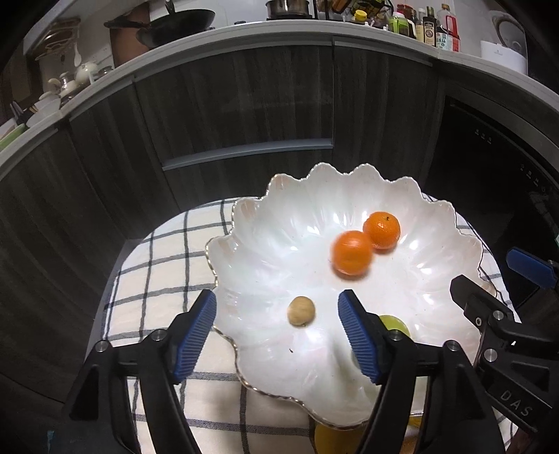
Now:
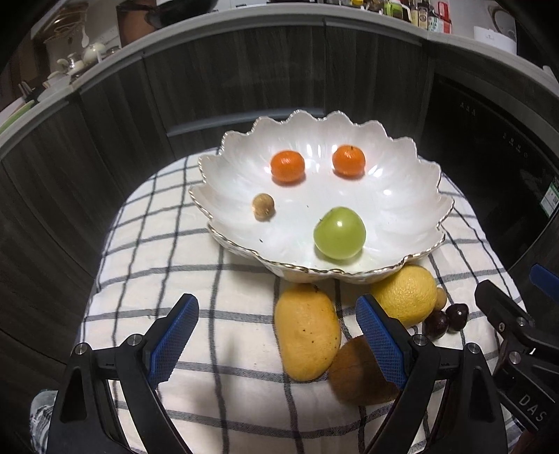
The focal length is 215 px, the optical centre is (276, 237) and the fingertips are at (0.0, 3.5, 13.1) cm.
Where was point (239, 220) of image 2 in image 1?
[265, 326]
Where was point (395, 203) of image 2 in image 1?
[432, 283]
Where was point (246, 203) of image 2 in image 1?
[271, 298]
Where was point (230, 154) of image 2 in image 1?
[242, 228]
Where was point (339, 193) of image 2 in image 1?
[374, 274]
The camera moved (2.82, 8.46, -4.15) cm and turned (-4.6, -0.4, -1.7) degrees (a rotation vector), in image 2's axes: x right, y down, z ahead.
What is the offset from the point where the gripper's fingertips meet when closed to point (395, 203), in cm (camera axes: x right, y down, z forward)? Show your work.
Same point in image 1: (432, 283)
Lens distortion: too large to triangulate
Depth ≈ 24.3 cm
Right of the camera ≈ 15.2 cm
Down from the camera ≈ -4.4 cm
From the fingertips = (right, down, depth) − fingertips = (15.2, -4.4, 24.3) − (0.0, 3.5, 13.1) = (15.2, -7.9, 11.2) cm
If I closed now, would that point be between the fingertips? no
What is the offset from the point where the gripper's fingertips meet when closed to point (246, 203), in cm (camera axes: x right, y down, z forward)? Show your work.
Same point in image 1: (271, 298)
Lens distortion: small
Corrected for the turn = (271, 298) rotated by (4.6, 0.4, 1.7) degrees = (271, 280)
Shift in y = 280 − 203 = 77 px
Pixels from centre = 280 − 237 = 43 px
Depth = (focal length × move down − pixels from centre × move ahead) ÷ shift = (215 × 8.46 − 43 × (-4.15)) ÷ 77 = (1818.9 − (-178.45)) ÷ 77 = 1997.35 ÷ 77 = 25.9 cm
Right of the camera = (x − centre x) × depth ÷ focal length = (246 − 276) × 25.9 ÷ 215 = -3.6 cm
Down from the camera = (y − centre y) × depth ÷ focal length = (203 − 237) × 25.9 ÷ 215 = -4.1 cm
From the fingertips = (right, down, depth) − fingertips = (-3.6, -4.1, 25.9) − (0.0, 3.5, 13.1) = (-3.6, -7.6, 12.8) cm
If I closed now, would that point be between the fingertips? no
